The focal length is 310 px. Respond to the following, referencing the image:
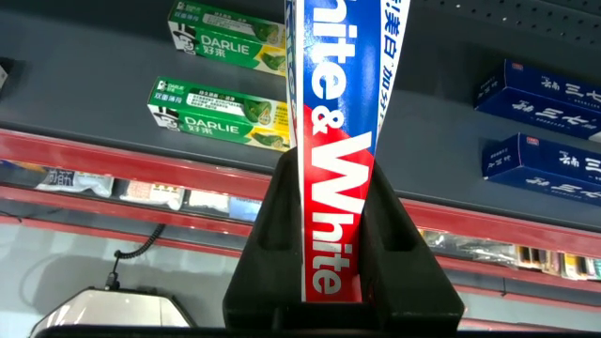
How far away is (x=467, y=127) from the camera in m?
0.38

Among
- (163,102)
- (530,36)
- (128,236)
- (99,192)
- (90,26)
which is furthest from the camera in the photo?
(128,236)

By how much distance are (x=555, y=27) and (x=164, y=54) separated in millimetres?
538

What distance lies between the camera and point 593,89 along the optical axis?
13.99 inches

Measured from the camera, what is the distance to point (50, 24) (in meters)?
0.34

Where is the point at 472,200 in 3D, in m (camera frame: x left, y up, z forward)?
(-0.201, -0.035, 0.348)

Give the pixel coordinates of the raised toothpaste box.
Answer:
(339, 94)

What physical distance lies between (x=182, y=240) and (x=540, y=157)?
1.02 metres

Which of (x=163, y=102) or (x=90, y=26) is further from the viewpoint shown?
(x=90, y=26)

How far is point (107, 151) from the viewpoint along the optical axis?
31.3 cm

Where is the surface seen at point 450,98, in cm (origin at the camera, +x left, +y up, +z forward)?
(-19.5, 9.3, 38.9)

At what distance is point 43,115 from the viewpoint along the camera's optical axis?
1.028 ft

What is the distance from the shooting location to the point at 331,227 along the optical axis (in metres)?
0.09

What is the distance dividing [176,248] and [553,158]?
3.724 ft

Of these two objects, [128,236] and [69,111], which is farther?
[128,236]

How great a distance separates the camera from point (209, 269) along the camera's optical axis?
1146 mm

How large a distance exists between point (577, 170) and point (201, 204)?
642 millimetres

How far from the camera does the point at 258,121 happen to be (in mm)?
291
